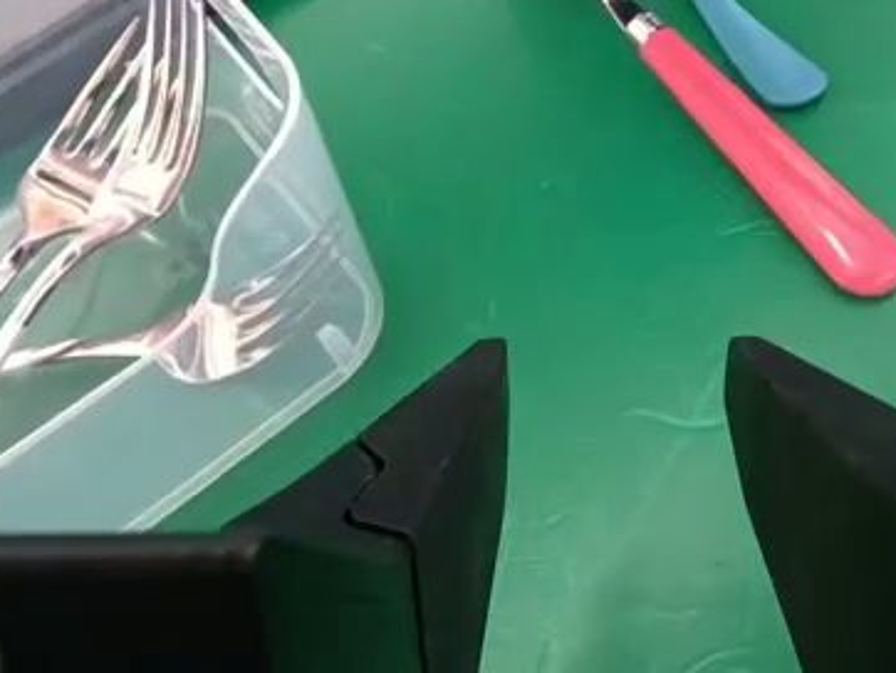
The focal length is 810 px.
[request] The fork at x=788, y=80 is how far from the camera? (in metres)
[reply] 0.232 metres
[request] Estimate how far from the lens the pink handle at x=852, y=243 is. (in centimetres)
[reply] 19.5 centimetres
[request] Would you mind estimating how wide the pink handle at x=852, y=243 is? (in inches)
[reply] 0.6 inches
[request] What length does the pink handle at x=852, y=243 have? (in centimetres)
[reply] 9.7 centimetres
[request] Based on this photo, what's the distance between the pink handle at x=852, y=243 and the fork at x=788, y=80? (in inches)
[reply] 2.4 inches
